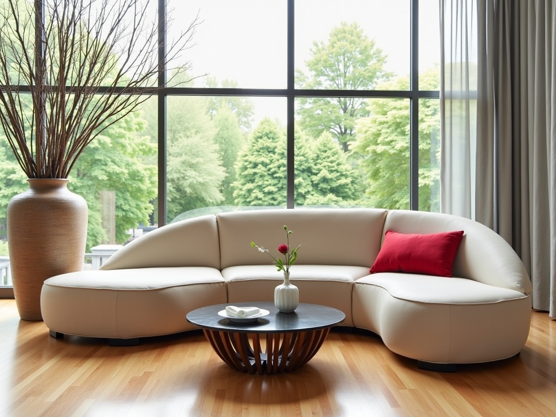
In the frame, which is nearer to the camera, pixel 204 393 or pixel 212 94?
pixel 204 393

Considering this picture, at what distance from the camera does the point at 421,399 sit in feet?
7.66

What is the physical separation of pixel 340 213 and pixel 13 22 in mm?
3293

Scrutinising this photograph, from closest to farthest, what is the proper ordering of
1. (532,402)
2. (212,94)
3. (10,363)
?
(532,402) < (10,363) < (212,94)

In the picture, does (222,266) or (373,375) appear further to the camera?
(222,266)

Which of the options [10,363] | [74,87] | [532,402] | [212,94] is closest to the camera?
[532,402]

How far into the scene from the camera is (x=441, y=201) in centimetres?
464

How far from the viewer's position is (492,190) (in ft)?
14.8

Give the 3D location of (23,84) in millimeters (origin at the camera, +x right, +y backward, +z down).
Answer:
(-2305, -4730, -1122)

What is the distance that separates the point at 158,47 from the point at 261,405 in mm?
2950

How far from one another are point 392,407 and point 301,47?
11.3 feet

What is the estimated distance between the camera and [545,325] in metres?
3.77

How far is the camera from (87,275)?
348cm

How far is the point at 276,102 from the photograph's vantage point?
4785mm

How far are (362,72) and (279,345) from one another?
263cm

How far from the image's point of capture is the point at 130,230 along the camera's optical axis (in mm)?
4707

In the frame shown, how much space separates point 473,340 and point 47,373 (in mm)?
2211

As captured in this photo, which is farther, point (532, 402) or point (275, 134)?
point (275, 134)

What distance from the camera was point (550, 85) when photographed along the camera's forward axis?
13.4 feet

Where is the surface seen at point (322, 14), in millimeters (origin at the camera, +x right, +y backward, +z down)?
(409, -4805, -1783)

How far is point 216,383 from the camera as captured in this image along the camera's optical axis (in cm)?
255

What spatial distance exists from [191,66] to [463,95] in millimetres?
2431

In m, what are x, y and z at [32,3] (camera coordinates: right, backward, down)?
(-2.16, -4.60, -1.81)
